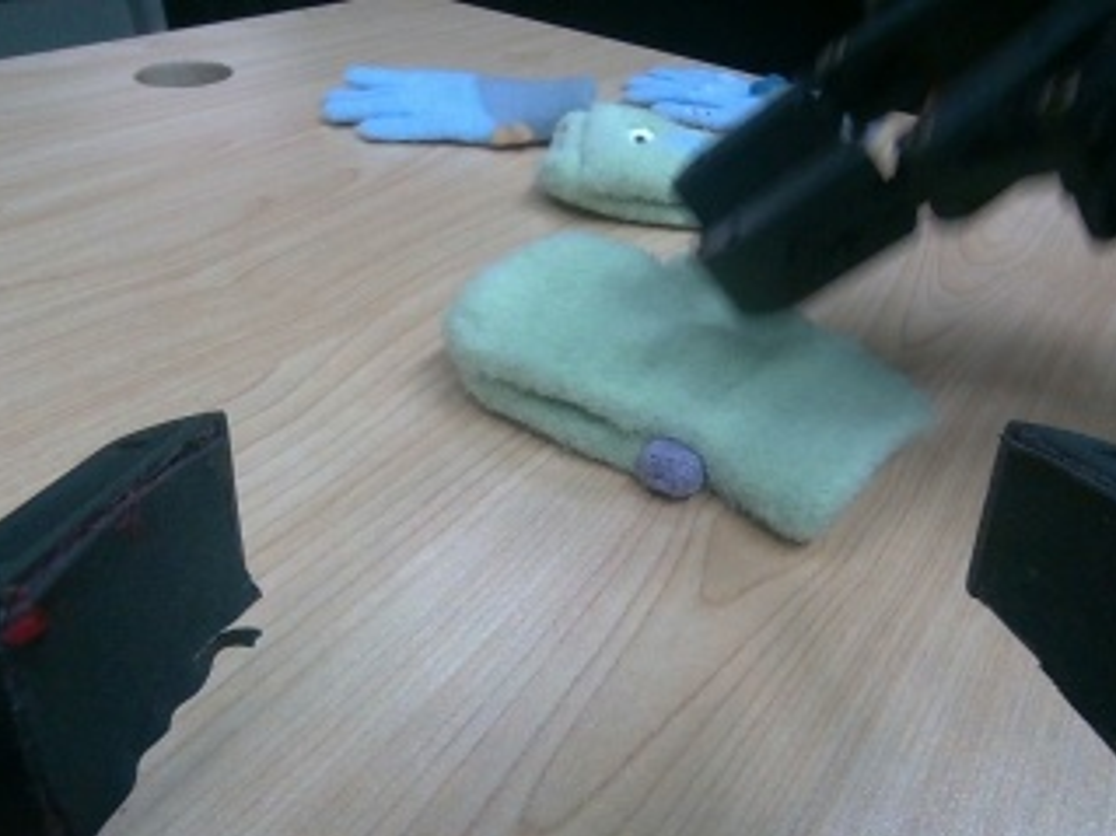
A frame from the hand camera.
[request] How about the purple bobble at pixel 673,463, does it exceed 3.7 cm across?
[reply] No.
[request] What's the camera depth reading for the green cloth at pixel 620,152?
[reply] Maybe 29 cm.
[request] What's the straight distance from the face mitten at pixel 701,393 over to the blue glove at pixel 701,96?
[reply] ~27 cm
